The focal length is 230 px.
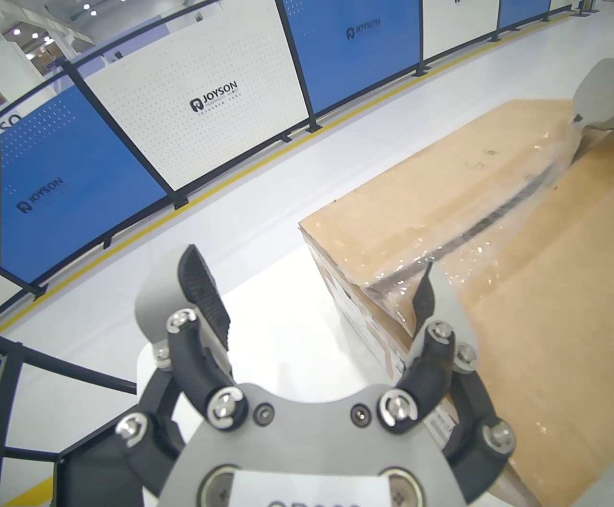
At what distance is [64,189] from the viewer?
5.333ft

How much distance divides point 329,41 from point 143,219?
7.743ft

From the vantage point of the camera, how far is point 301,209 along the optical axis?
5.199 ft

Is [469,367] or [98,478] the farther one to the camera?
[98,478]

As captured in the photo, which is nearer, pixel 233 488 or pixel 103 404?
pixel 233 488

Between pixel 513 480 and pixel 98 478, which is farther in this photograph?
pixel 98 478

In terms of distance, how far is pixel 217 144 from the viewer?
6.707 ft

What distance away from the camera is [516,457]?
8.5 centimetres

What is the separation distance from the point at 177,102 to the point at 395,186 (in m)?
2.18

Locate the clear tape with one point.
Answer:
(460, 267)

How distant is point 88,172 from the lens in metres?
1.65

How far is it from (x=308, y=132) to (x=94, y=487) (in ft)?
8.71

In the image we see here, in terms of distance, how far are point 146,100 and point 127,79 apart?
0.16 metres

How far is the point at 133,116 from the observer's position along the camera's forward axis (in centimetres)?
161.5

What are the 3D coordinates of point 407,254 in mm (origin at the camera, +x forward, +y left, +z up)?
(156, -65, -1)

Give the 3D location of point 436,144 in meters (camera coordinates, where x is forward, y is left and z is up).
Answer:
(0.237, -0.131, 0.116)

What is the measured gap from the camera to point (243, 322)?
363 mm

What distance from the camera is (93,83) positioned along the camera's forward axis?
1394 mm
